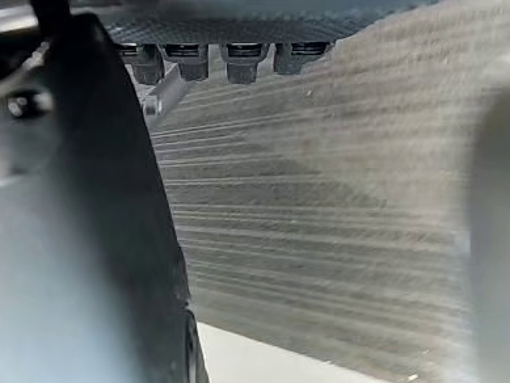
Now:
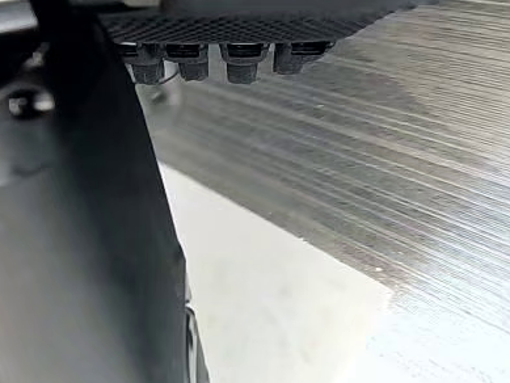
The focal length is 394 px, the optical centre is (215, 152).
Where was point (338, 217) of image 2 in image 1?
[351, 328]
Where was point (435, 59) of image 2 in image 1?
[370, 156]
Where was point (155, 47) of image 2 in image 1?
on the gripper
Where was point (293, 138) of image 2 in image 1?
[282, 257]
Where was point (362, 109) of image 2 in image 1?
[330, 215]
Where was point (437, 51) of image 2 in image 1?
[368, 150]
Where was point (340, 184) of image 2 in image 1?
[339, 292]
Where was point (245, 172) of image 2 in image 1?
[252, 303]
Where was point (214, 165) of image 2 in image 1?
[222, 303]
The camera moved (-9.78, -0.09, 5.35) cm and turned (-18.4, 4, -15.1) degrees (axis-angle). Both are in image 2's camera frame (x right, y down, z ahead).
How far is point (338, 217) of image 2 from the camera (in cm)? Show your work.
Match in image 1: (351, 328)
Lens distortion: small
Corrected for the turn = (351, 328) rotated by (18.4, -4, 15.1) degrees = (281, 213)
Shift in x = 281 - 338 = -57 px
Pixels from centre = 281 - 215 = 66 px
Depth = (focal length * move right - pixels from centre * move ahead) / shift = (394 * (-9.78) - 66 * 5.35) / (-57) = (-3853.32 - 353.1) / (-57) = -4206.42 / (-57) = 73.8 cm
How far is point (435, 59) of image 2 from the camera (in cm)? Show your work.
Match in image 1: (370, 156)
Lens distortion: small
Corrected for the turn = (370, 156) rotated by (18.4, -4, 15.1) degrees = (354, 67)
Shift in x = 354 - 435 = -81 px
Pixels from centre = 354 - 215 = 139 px
Depth = (focal length * move right - pixels from centre * move ahead) / shift = (394 * (-9.78) - 139 * 5.35) / (-81) = (-3853.32 - 743.65) / (-81) = -4596.97 / (-81) = 56.8 cm
